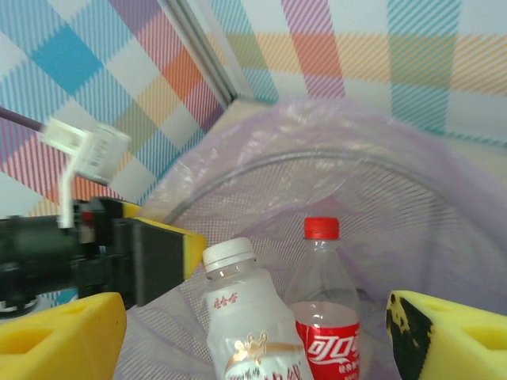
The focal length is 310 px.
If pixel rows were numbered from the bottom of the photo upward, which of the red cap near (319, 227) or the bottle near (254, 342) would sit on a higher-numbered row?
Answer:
the red cap
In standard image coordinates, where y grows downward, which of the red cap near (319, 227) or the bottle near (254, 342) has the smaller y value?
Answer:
the red cap
